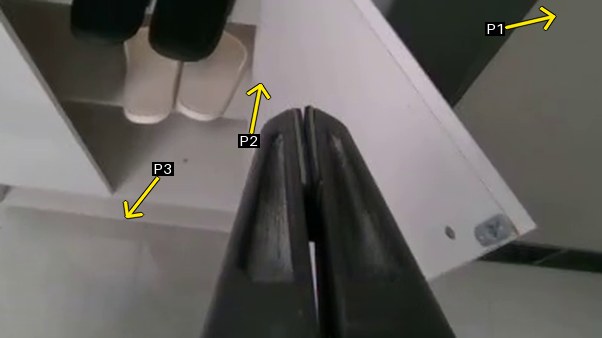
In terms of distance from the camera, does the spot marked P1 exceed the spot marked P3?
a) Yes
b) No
b) No
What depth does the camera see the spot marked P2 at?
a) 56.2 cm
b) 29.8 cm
a) 56.2 cm
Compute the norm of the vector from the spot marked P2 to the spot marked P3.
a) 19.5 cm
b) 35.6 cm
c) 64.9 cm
c) 64.9 cm
